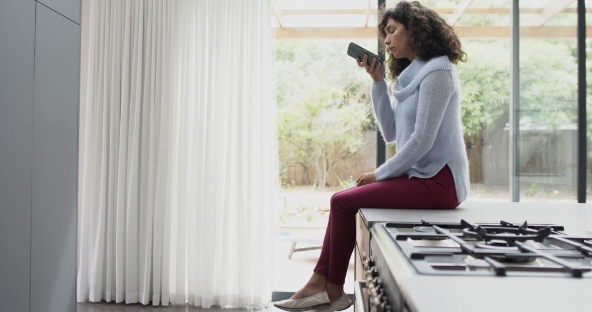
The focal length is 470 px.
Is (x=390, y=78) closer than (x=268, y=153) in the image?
Yes

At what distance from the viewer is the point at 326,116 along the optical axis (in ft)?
22.1

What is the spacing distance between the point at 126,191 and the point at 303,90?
4.03 meters

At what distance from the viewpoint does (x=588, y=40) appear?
3104 mm

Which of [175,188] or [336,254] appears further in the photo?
[175,188]

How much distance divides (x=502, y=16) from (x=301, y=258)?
2.62 m

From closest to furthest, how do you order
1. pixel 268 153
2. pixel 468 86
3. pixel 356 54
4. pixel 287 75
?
pixel 356 54
pixel 268 153
pixel 468 86
pixel 287 75

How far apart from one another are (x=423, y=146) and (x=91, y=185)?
7.68 ft

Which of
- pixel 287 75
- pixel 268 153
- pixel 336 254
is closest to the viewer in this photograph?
pixel 336 254

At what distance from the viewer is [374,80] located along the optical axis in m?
1.99

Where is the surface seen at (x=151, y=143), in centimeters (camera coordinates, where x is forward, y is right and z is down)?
(305, -93, -8)

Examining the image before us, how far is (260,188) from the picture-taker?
3035mm

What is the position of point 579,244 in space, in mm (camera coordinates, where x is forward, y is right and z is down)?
(887, 530, 166)

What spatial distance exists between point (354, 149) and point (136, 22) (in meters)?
3.81

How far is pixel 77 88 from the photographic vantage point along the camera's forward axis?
2.27m

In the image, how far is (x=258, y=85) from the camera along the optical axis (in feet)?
9.97

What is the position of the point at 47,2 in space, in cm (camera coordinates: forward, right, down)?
(202, -106, -65)

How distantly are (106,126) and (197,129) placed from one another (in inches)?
23.3

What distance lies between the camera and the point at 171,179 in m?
3.08

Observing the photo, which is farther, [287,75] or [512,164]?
[287,75]

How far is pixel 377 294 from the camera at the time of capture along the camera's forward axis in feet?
2.79

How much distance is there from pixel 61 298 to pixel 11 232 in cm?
51

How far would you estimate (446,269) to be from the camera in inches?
28.1
